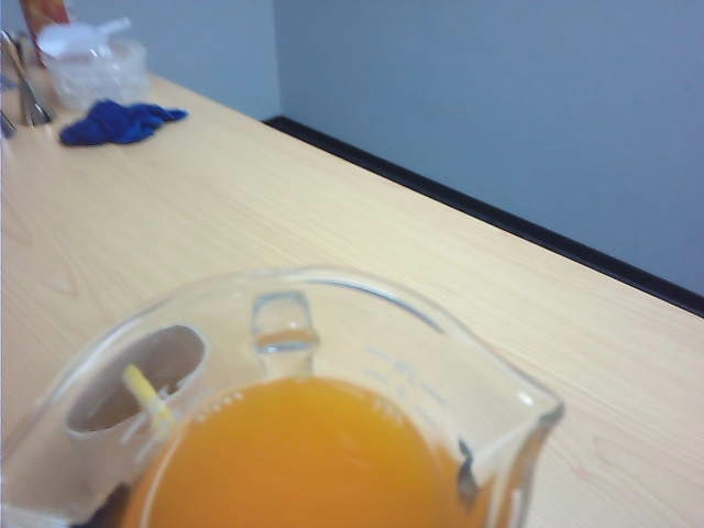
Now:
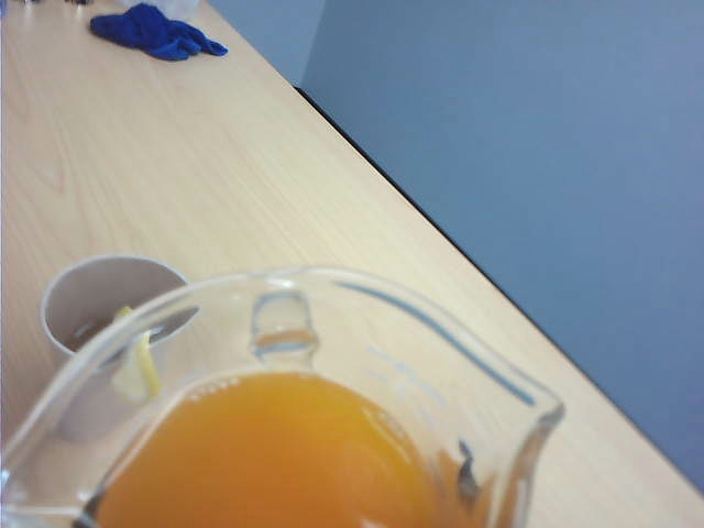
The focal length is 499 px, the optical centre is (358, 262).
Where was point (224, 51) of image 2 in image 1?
[185, 114]
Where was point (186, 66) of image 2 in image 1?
[154, 141]
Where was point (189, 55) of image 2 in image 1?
[154, 130]
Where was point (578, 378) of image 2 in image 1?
[612, 288]
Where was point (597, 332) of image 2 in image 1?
[651, 233]
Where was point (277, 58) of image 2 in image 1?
[252, 97]
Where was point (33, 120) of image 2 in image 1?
[36, 242]
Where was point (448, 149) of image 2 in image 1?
[437, 115]
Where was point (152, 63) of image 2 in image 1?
[123, 150]
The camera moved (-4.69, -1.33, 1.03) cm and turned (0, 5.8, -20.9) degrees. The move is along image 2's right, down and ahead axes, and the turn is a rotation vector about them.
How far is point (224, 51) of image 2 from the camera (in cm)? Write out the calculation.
Match in image 1: (185, 114)
Lens distortion: small
Without the rotation = (185, 114) rotated by (0, -5.8, 20.9) degrees = (195, 46)
Shift in x = 195 - 224 = -29 px
Pixels from centre = 195 - 358 = -163 px
Depth = (focal length * move right - pixels from centre * move ahead) / shift = (499 * (-4.69) - (-163) * 1.03) / (-29) = (-2340.31 - (-167.89)) / (-29) = -2172.42 / (-29) = 74.9 cm
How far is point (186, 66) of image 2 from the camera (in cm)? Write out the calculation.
Match in image 1: (154, 141)
Lens distortion: small
Without the rotation = (154, 141) rotated by (0, -5.8, 20.9) degrees = (154, 59)
Shift in x = 154 - 186 = -32 px
Pixels from centre = 154 - 358 = -204 px
Depth = (focal length * move right - pixels from centre * move ahead) / shift = (499 * (-4.69) - (-204) * 1.03) / (-32) = (-2340.31 - (-210.12)) / (-32) = -2130.19 / (-32) = 66.6 cm
